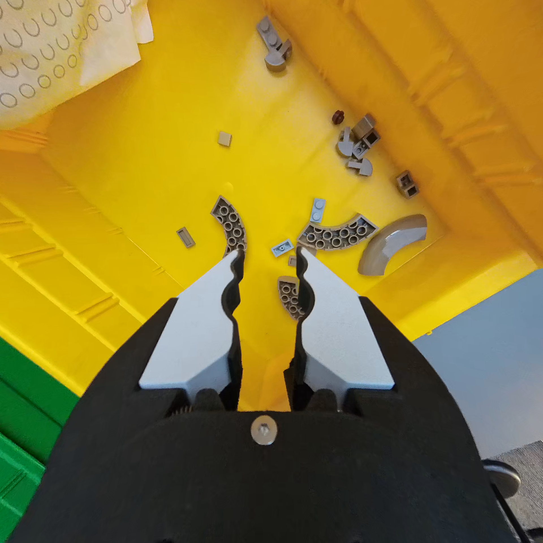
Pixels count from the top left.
- the point at (x=364, y=404) distance to camera: 0.058 m
- the point at (x=301, y=488) → the point at (x=333, y=107) length: 0.176 m
- the point at (x=493, y=429) depth estimate: 0.206 m
